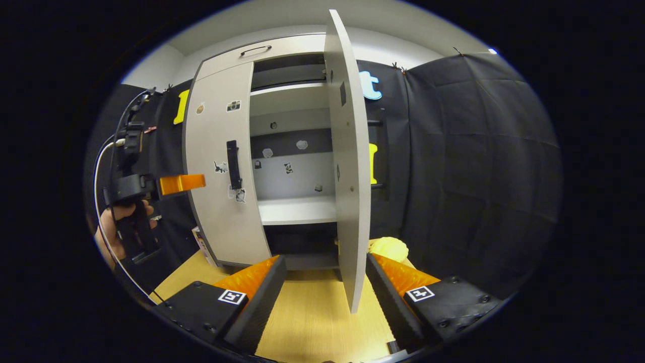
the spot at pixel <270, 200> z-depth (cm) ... 71.6
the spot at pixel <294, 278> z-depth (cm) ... 56.1
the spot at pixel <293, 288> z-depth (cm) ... 50.3
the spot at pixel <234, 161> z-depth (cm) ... 38.7
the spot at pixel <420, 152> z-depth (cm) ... 84.3
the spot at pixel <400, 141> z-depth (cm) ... 84.9
